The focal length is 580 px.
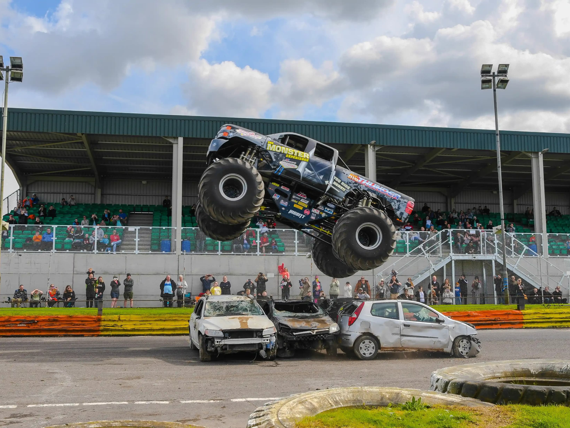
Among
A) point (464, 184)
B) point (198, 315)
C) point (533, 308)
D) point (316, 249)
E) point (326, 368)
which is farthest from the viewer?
point (464, 184)

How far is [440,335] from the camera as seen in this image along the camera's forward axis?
13491 mm

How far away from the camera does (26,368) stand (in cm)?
1169

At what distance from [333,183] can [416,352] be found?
478cm

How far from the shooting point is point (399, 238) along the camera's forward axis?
61.2 ft

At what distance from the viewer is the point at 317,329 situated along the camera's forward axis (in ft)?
44.1

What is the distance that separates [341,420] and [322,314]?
9610mm

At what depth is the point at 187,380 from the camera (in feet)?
33.9

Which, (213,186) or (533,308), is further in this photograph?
(533,308)

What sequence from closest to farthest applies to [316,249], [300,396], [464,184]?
1. [300,396]
2. [316,249]
3. [464,184]

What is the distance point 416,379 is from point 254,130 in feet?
67.5

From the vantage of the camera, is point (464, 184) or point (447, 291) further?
point (464, 184)

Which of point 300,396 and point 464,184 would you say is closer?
point 300,396

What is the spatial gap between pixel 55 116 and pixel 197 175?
12.4 metres

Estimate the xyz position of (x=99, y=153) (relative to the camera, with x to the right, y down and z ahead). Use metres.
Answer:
(-10.78, -3.51, 34.13)

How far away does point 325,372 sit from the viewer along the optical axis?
11.3m

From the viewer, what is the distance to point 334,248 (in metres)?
13.7

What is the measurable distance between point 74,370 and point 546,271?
2297 centimetres

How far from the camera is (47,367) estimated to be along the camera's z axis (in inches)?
467

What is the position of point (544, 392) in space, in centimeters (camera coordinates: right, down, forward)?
(235, 161, 523)

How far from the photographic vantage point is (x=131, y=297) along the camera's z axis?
23.3 metres

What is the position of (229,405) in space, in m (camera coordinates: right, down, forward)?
(-0.78, 2.72, 8.31)

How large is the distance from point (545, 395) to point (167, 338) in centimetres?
1430
